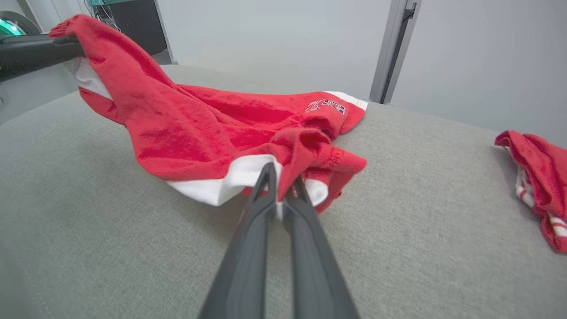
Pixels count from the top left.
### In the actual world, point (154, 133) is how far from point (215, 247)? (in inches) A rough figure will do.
4 in

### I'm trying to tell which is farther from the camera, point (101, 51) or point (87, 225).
point (87, 225)

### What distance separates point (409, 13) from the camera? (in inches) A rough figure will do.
21 in

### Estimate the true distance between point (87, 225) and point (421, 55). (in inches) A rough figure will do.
29 in

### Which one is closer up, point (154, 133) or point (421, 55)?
point (154, 133)

